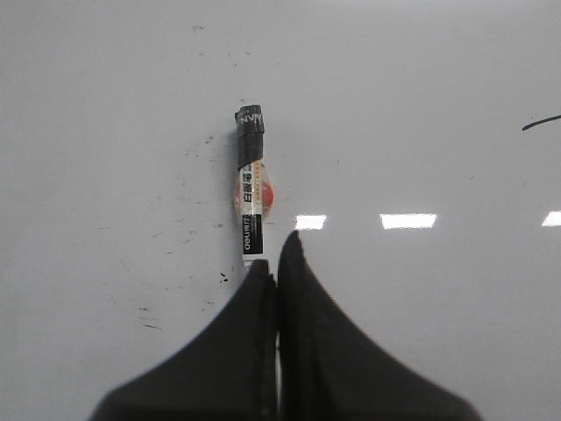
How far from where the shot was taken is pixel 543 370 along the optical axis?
0.319 m

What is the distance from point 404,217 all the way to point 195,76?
0.653 feet

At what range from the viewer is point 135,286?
321 mm

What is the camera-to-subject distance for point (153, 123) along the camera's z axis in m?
0.340

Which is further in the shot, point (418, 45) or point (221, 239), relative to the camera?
point (418, 45)

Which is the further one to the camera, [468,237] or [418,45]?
[418,45]

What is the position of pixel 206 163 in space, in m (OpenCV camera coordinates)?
(-0.059, -0.022, 0.336)

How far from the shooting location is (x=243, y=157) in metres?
0.311

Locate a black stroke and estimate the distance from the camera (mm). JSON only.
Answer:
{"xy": [531, 125], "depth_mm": 347}

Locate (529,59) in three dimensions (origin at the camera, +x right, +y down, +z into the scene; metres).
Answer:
(0.204, -0.108, 0.355)

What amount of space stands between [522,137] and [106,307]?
0.347 metres

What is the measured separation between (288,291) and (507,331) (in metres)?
0.286

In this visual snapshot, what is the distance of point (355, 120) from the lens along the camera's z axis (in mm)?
345

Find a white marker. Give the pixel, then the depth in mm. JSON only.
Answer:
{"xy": [252, 188], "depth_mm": 308}

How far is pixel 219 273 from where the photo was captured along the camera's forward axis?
12.78 inches

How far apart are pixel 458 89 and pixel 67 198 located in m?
0.319

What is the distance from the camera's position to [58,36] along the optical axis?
1.143ft

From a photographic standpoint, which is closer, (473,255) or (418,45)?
(473,255)

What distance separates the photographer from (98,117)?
339 mm
